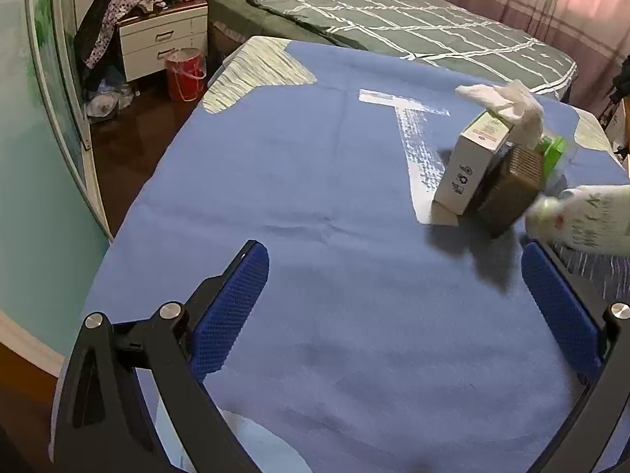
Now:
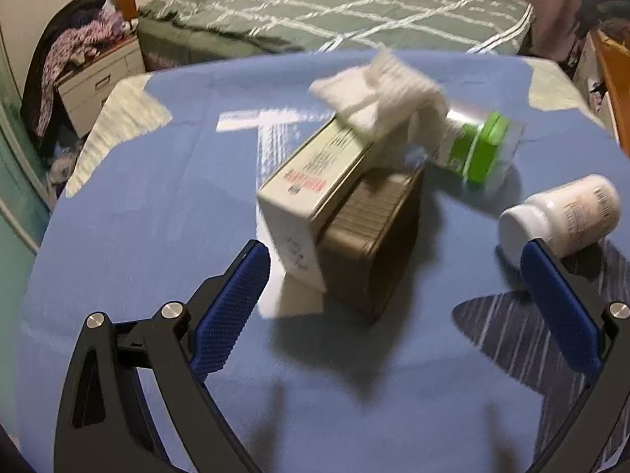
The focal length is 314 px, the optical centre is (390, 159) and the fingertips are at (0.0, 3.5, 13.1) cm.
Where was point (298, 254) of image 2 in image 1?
[463, 180]
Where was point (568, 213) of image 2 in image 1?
[596, 212]
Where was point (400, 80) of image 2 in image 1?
[529, 98]
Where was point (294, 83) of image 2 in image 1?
[414, 82]
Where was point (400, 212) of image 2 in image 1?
[543, 169]
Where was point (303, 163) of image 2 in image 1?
[480, 128]
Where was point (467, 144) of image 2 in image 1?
[543, 149]
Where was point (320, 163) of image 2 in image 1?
[489, 130]
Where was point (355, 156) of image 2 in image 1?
[506, 132]
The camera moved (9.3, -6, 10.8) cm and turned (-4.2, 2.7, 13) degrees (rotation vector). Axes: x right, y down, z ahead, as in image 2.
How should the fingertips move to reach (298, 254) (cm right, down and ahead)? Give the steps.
Match in image 1: (463, 180)
Lens distortion: small
Without the rotation = (463, 180) rotated by (4.2, -2.7, -13) degrees = (448, 142)
Parallax in x = 448 - 298 = 150 px
Pixels from centre = 448 - 390 = 58 px
Depth = (focal length * move right - pixels from centre * move ahead) / parallax = (314 * 9.3 - 58 * 10.8) / 150 = (2920.2 - 626.4) / 150 = 2293.8 / 150 = 15.3 cm
Right of the camera: about -4.8 cm
Down from the camera: about 4.9 cm
From the fingertips = (right, down, depth) - fingertips = (-4.8, 4.9, 15.3) - (0.0, 3.5, 13.1) = (-4.8, 1.4, 2.2) cm
Between the fingers? no
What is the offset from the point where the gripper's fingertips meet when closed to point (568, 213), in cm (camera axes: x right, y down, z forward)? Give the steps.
Match in image 1: (596, 212)
Lens distortion: too large to triangulate
Depth by eye: about 16.4 cm
Right of the camera: about 10.6 cm
Down from the camera: about 3.2 cm
From the fingertips = (right, down, depth) - fingertips = (10.6, 3.2, 16.4) - (0.0, 3.5, 13.1) = (10.6, -0.3, 3.3) cm
Between the fingers? no
